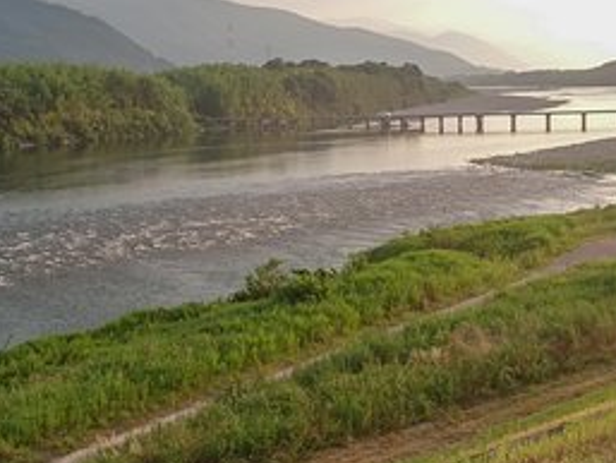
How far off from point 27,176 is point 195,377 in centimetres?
5380

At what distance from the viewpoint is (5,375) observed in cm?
2162

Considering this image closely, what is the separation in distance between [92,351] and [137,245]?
19239 millimetres

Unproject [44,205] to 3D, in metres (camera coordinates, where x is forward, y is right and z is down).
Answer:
(54.68, -13.97, -1.42)

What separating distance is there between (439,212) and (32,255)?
20.5 m

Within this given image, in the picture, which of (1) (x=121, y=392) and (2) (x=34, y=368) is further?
(2) (x=34, y=368)

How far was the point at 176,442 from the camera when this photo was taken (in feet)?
48.6

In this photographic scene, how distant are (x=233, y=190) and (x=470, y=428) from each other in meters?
45.6

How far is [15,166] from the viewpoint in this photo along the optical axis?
255 ft

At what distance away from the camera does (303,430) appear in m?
15.3

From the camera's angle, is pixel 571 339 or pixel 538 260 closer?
pixel 571 339

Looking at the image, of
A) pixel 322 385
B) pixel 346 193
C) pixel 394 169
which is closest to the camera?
pixel 322 385

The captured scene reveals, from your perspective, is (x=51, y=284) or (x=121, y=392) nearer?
(x=121, y=392)

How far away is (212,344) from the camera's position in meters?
21.3

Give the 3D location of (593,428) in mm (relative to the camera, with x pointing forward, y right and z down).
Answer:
(8970, 2724, 1887)

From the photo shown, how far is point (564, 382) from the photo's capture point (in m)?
16.9

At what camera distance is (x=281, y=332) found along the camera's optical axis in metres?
21.9

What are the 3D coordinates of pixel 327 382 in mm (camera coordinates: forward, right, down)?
(16780, 361, 2605)

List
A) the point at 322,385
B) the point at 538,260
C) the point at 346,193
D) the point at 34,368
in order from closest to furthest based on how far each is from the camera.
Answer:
1. the point at 322,385
2. the point at 34,368
3. the point at 538,260
4. the point at 346,193

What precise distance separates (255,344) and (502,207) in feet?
110

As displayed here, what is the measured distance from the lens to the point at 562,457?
787cm

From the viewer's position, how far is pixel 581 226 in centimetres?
3799

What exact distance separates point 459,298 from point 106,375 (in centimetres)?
1068
